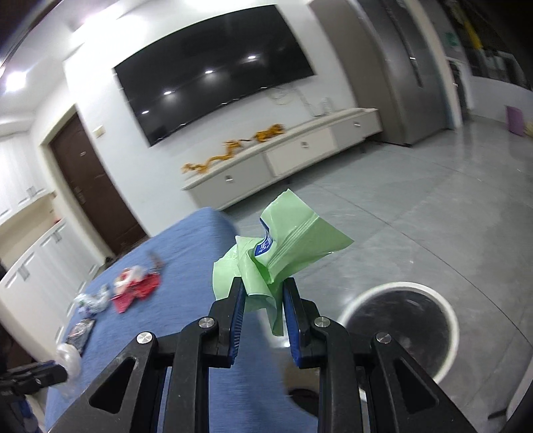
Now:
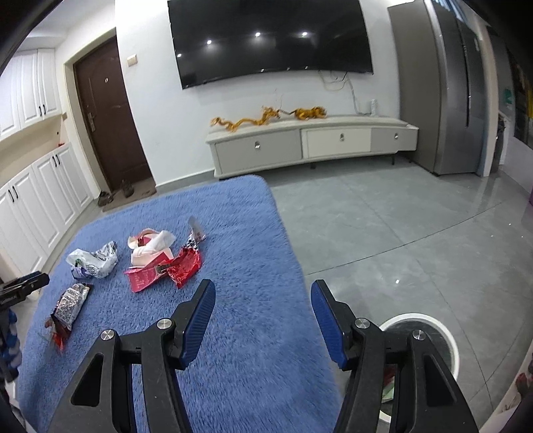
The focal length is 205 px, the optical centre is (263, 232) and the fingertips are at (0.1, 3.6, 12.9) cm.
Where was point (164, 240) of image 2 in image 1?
[137, 273]
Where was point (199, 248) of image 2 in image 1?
[160, 273]
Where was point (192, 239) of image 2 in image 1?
[154, 267]
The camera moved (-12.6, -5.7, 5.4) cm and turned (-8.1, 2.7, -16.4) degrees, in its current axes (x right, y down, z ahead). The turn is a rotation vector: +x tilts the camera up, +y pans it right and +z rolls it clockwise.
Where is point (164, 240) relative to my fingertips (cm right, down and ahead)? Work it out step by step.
Same point in image 1: (137, 273)
Lens distortion: too large to triangulate
Estimated depth ≈ 29.0 cm
Right of the camera ≈ -15.2 cm
Down from the camera ≈ 1.3 cm
From the fingertips = (right, down, depth) - fingertips = (-15.2, 1.3, 29.0) - (0.1, 3.6, 12.9) = (-15.3, -2.3, 16.1) cm
Between the fingers? no
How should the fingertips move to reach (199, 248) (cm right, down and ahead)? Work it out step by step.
Same point in image 1: (160, 273)
Lens distortion: too large to triangulate
Estimated depth ≈ 29.7 cm
Right of the camera ≈ -9.5 cm
Down from the camera ≈ 2.4 cm
From the fingertips = (right, down, depth) - fingertips = (-9.5, 2.4, 29.7) - (0.1, 3.6, 12.9) = (-9.6, -1.2, 16.8) cm
Between the fingers? no
